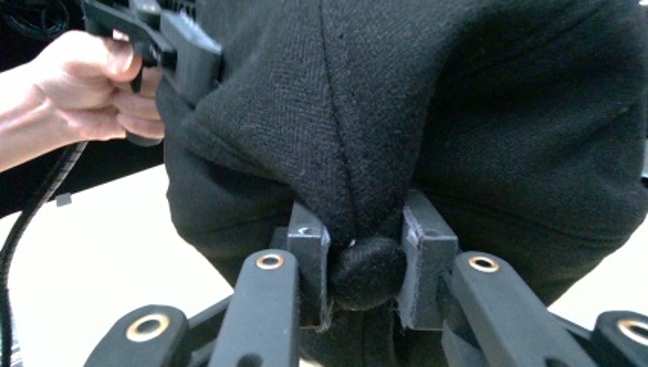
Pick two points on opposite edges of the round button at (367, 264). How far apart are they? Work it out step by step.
Physical span: about 1.8 cm
Endpoints: (367, 239), (367, 309)
Span in pixels = 309 - 239 = 70 px
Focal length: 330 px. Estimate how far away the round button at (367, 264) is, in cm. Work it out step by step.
Depth = focal length * physical span / span in pixels = 330 * 1.8 / 70 = 8.5 cm
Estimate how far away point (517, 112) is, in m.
0.09
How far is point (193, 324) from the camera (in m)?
0.06
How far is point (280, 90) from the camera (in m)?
0.08
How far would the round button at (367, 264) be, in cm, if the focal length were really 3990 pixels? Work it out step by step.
Depth = focal length * physical span / span in pixels = 3990 * 1.8 / 70 = 102.6 cm
